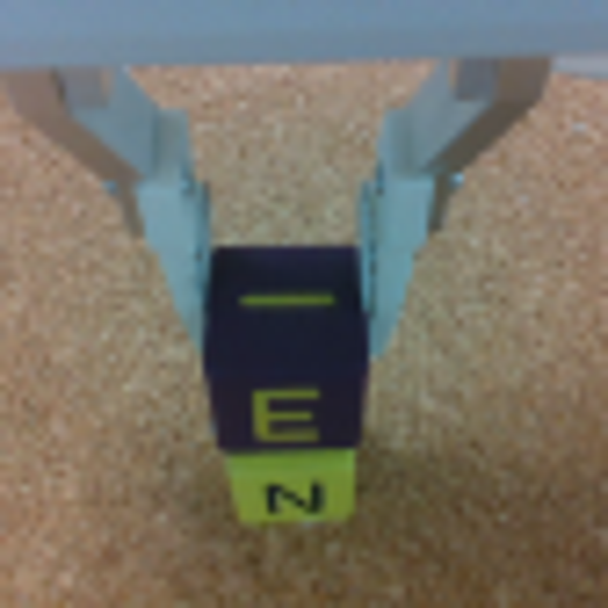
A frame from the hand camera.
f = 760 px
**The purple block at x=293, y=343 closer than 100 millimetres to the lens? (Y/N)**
N

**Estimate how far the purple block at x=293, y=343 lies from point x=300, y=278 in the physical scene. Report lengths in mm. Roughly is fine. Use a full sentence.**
Going straight from point x=300, y=278 to the purple block at x=293, y=343 covers 16 millimetres.

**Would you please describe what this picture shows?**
A gripper's two pale jaws are on either side of a dark purple block with yellow-green markings, which sits above a yellow-green block, over a speckled brown surface.

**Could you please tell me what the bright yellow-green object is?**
It is a block with a dark letter-like mark on it.

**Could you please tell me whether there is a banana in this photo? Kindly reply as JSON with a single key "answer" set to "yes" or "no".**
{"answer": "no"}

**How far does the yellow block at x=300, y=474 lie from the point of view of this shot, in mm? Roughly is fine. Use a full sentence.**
The depth of the yellow block at x=300, y=474 is 194 millimetres.

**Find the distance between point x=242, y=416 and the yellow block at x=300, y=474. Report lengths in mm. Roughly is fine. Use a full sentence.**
As the crow flies, point x=242, y=416 to the yellow block at x=300, y=474 is 25 millimetres.

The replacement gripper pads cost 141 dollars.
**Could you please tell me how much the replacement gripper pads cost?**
141 dollars

